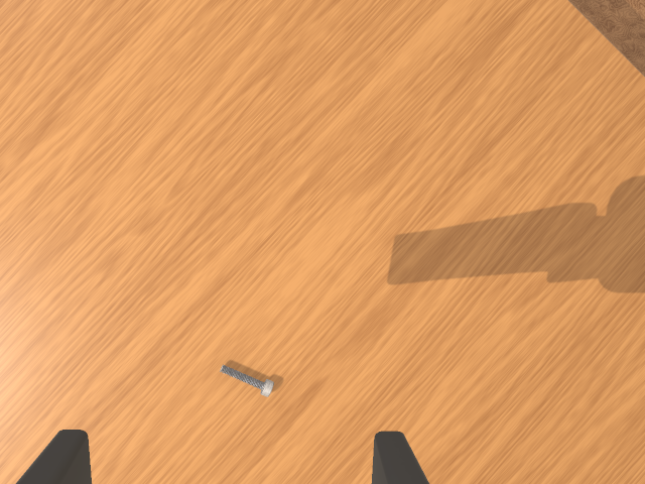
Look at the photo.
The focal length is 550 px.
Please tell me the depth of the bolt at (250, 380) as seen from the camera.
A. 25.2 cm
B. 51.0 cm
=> A. 25.2 cm
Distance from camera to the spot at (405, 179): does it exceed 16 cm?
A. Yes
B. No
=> A. Yes
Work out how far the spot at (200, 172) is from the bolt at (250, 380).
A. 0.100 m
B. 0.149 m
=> A. 0.100 m
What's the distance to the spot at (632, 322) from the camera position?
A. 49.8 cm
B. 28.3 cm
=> B. 28.3 cm
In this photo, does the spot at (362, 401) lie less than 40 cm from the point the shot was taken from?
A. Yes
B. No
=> A. Yes
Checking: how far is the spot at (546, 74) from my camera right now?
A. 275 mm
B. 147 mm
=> A. 275 mm
